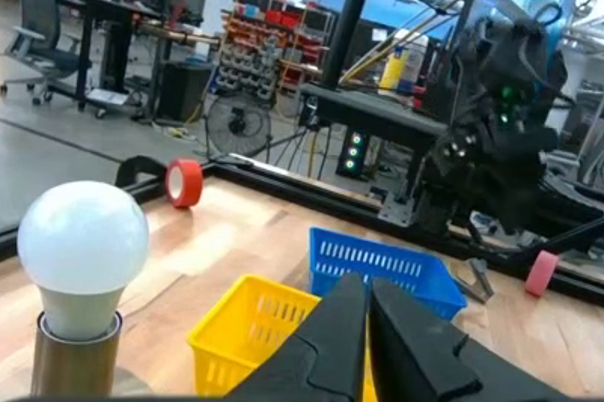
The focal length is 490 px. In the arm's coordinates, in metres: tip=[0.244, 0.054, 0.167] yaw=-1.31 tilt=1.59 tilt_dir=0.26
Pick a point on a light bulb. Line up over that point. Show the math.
Light bulb: pixel (82, 235)
Going straight down, the gripper lands: below the picture
Gap right in the picture ≈ -0.103 m
Gap up in the picture ≈ 0.097 m
Picture right, in the arm's axes = (cos(yaw), sin(yaw)) = (cos(-1.31), sin(-1.31)) = (0.258, -0.966)
Picture up, in the arm's axes = (-sin(yaw), cos(yaw)) = (0.966, 0.258)
Move = gap right · picture right + gap up · picture up = -0.103 · (0.258, -0.966) + 0.097 · (0.966, 0.258) = (0.067, 0.125) m
Target = tip + move = (0.244, 0.054) + (0.067, 0.125) = (0.311, 0.179) m
Length of the move = √(0.067² + 0.125²) = 0.142 m
Lined up before the move (within 0.02 m)? 0.142 ≥ 0.02, so no
